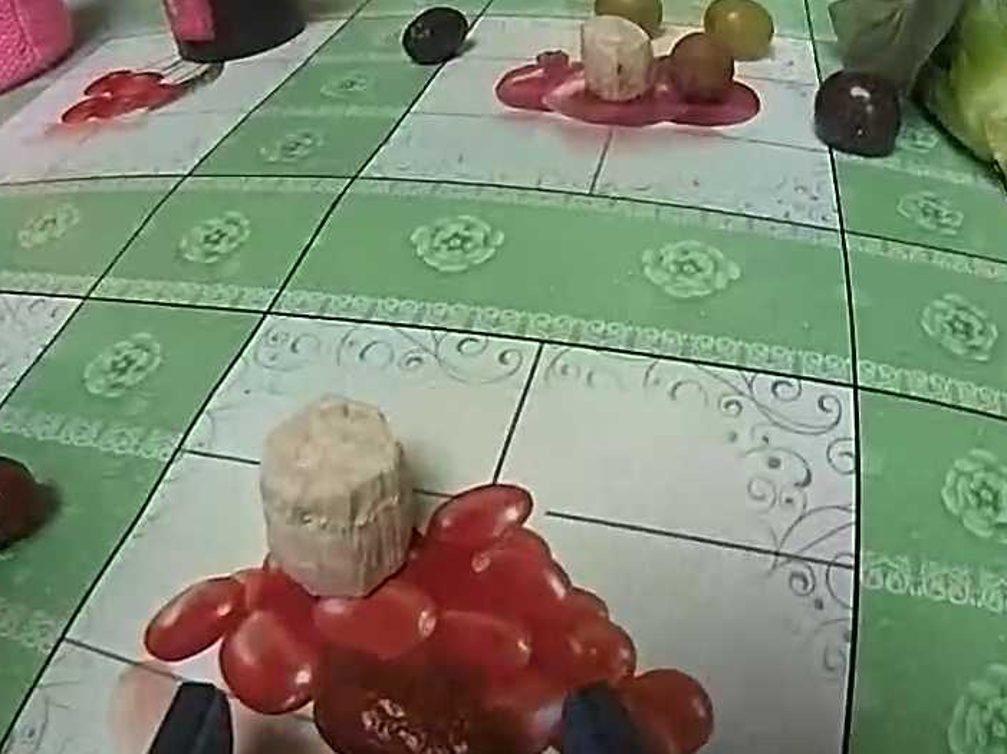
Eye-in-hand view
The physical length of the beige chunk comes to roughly 3.4 centimetres.
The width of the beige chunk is 2.4 centimetres.
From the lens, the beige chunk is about 13.5 centimetres away.
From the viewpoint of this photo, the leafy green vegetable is 19.3 centimetres away.
